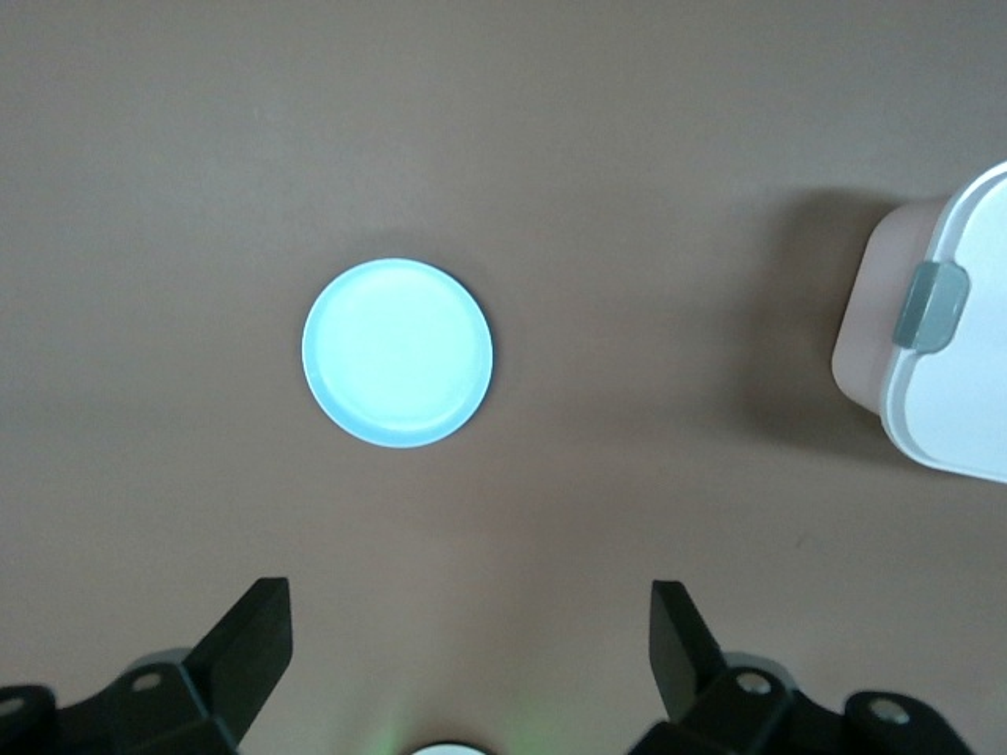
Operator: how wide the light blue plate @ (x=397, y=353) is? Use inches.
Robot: I'd say 7.4 in.
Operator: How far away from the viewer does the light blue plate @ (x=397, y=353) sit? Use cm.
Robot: About 61.1 cm.
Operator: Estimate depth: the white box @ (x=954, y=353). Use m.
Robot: 0.451 m.
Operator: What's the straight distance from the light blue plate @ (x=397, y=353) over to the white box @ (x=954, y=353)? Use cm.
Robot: Roughly 47.2 cm in a straight line.
